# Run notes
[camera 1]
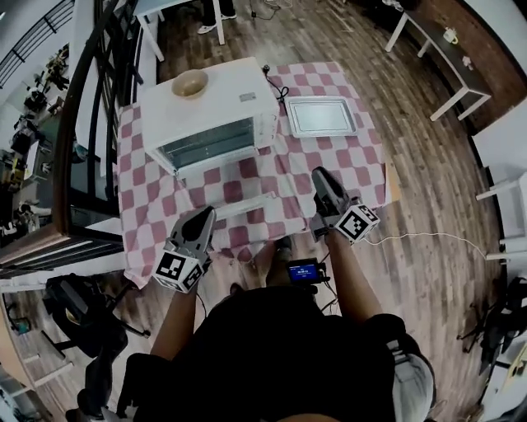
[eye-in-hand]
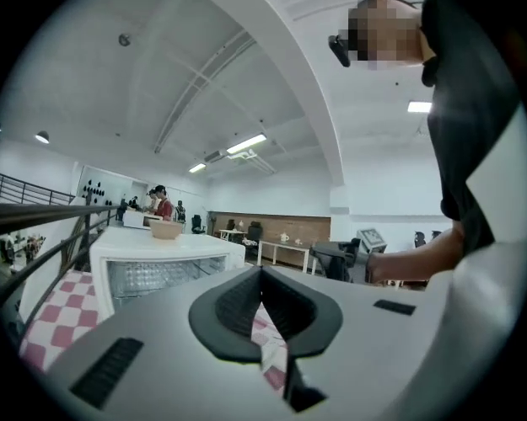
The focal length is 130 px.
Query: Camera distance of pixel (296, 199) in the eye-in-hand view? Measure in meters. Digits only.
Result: 3.49
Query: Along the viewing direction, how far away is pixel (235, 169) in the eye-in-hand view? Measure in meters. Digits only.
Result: 5.06
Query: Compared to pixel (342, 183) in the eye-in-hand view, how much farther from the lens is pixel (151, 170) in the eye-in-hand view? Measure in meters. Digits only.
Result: 1.58
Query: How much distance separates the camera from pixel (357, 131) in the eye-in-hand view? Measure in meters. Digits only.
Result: 2.27
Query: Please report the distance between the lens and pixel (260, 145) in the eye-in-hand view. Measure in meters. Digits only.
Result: 3.38
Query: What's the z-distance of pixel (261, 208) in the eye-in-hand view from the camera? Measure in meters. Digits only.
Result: 4.15
